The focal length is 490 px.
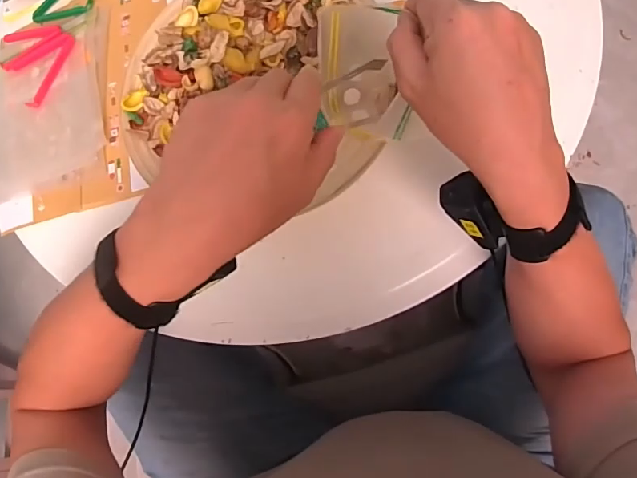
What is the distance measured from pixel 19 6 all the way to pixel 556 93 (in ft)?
2.45

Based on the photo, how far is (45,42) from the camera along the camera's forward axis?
1.821 feet

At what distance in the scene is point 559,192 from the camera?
28.7 centimetres

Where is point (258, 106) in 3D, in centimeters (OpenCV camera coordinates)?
(-3.6, -7.9, 28.4)

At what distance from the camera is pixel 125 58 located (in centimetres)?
55.1

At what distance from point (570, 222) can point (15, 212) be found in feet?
1.99

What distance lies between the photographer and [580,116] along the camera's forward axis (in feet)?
1.50

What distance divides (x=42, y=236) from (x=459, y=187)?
475mm

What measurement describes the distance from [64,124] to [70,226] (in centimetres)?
13.0

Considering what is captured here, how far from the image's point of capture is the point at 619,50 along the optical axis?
3.433 ft

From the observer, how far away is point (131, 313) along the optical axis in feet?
0.99

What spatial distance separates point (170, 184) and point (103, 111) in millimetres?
325

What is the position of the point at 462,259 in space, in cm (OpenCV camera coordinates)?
(13.6, 2.3, 45.4)

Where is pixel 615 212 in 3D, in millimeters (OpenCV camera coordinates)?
(317, -11, 457)

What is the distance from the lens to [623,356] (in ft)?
1.19

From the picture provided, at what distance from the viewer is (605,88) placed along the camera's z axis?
1044 millimetres

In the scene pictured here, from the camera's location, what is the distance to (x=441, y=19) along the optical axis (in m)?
0.25
